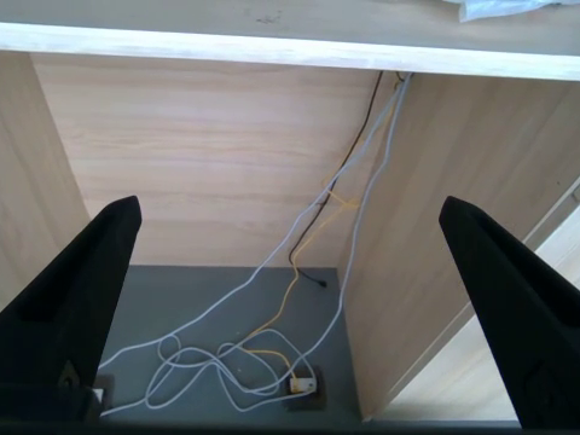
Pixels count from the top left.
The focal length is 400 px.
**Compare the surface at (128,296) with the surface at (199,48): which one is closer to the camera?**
surface at (199,48)

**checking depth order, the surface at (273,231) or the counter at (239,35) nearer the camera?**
counter at (239,35)

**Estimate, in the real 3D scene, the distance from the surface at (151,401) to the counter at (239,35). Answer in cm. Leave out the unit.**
104.3

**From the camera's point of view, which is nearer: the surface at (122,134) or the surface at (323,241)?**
surface at (122,134)

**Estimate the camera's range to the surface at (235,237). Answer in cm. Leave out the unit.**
122.2

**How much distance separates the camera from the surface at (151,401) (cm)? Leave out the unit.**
104.4

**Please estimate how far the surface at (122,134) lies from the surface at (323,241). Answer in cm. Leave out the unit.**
63.8

